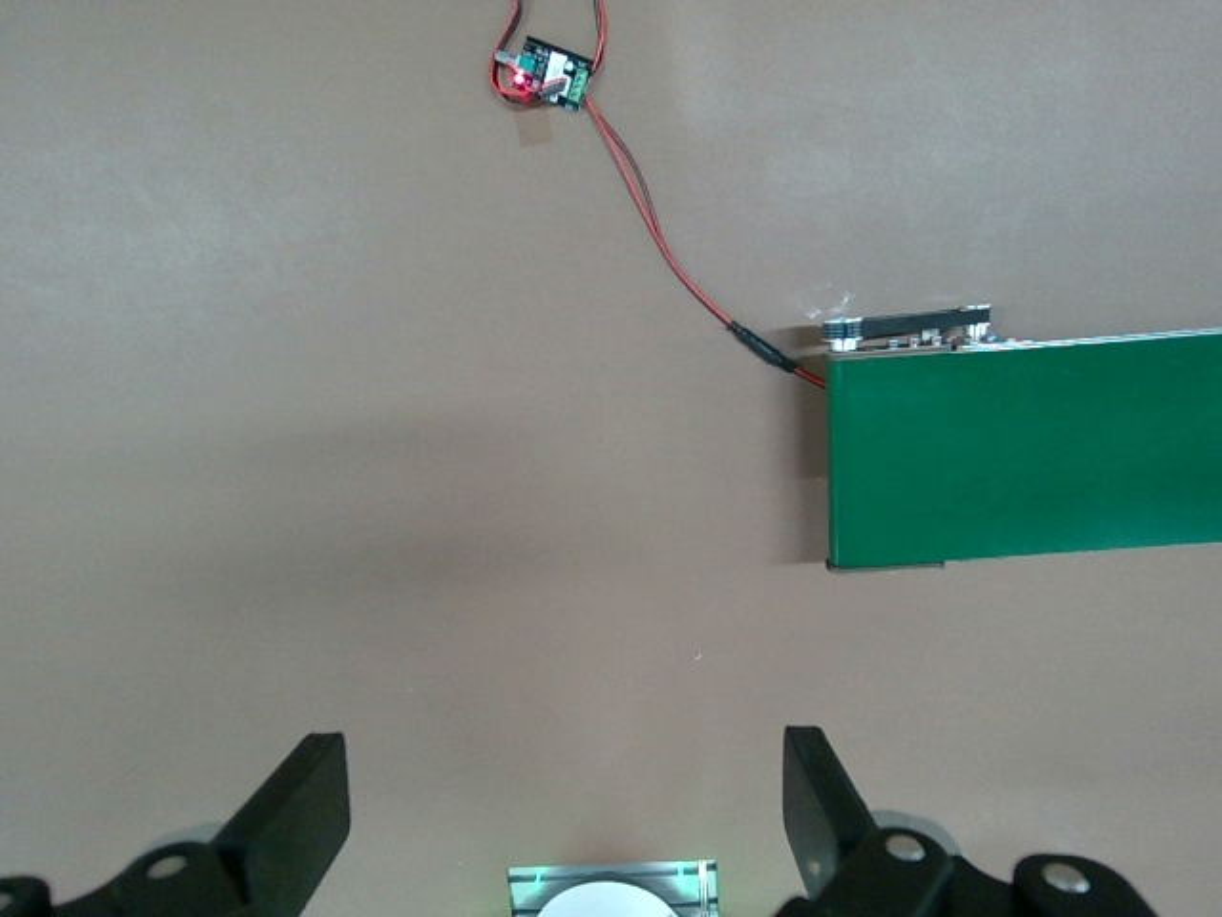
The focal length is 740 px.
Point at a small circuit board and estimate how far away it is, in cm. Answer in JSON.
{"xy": [558, 75], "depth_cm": 50.5}
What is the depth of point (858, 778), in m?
0.653
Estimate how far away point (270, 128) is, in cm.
52.9
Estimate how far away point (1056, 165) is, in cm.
52.1
